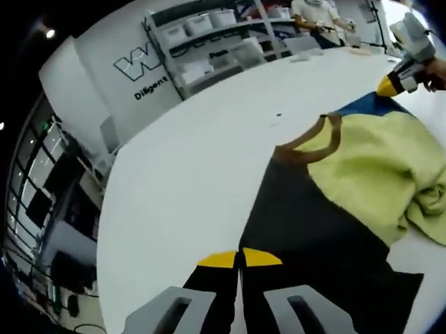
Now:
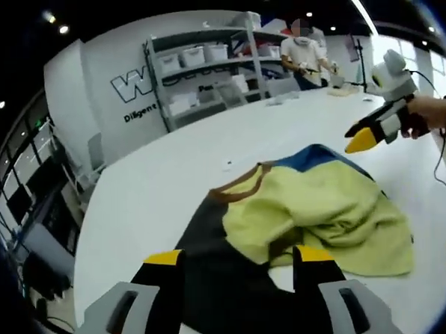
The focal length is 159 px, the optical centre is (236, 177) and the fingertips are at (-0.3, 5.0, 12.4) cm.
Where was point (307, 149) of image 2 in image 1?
[369, 97]
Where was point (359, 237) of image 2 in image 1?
[445, 203]
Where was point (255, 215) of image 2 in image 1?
[357, 178]
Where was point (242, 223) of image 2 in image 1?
[345, 189]
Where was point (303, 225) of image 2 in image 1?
[419, 189]
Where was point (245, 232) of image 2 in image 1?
[358, 201]
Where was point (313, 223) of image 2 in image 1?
[425, 186]
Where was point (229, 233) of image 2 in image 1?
[338, 203]
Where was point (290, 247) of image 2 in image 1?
[403, 220]
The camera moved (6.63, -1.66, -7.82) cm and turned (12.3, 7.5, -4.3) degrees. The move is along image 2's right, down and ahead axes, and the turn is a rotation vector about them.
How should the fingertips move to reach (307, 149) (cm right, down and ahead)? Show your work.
Same point in image 1: (369, 97)
Lens distortion: too large to triangulate
Estimated depth: about 31.3 cm
Right of the camera: about 15.4 cm
Down from the camera: about -5.9 cm
Offset = (right, down, depth) - fingertips = (15.4, -5.9, 31.3) - (-0.3, 5.0, 12.4) = (15.7, -10.9, 18.9) cm
Between the fingers? no
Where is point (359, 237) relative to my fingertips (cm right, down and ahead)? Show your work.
Same point in image 1: (445, 203)
Lens distortion: too large to triangulate
Estimated depth: about 14.1 cm
Right of the camera: about 15.1 cm
Down from the camera: about 7.3 cm
Offset = (right, down, depth) - fingertips = (15.1, 7.3, 14.1) - (-0.3, 5.0, 12.4) = (15.4, 2.3, 1.7) cm
Between the fingers? no
